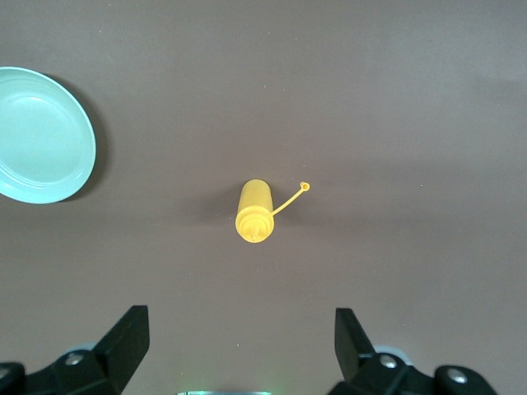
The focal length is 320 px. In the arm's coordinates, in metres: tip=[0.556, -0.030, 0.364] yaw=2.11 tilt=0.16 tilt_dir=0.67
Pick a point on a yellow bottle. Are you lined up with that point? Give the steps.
Yellow bottle: at (255, 221)
Going straight down, the gripper lands at: (251, 173)
Gap right in the picture: about 0.006 m
Gap up in the picture: about -0.028 m
Picture right, in the arm's axes = (cos(yaw), sin(yaw)) = (cos(2.11), sin(2.11)) = (-0.513, 0.858)
Picture up, in the arm's axes = (-sin(yaw), cos(yaw)) = (-0.858, -0.513)
Move = gap right * picture right + gap up * picture up = 0.006 * (-0.513, 0.858) + (-0.028) * (-0.858, -0.513) = (0.021, 0.020) m
Goal = tip + move = (0.556, -0.030) + (0.021, 0.020) = (0.577, -0.010) m
Distance to move = sqrt(0.021^2 + 0.020^2) = 0.029 m
Lined up (within 0.02 m)? 0.029 >= 0.02, so no
